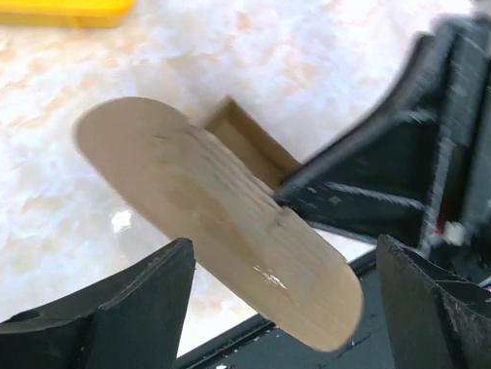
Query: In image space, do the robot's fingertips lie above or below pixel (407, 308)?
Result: above
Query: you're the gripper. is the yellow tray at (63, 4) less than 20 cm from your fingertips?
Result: no
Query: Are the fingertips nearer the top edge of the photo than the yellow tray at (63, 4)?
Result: no
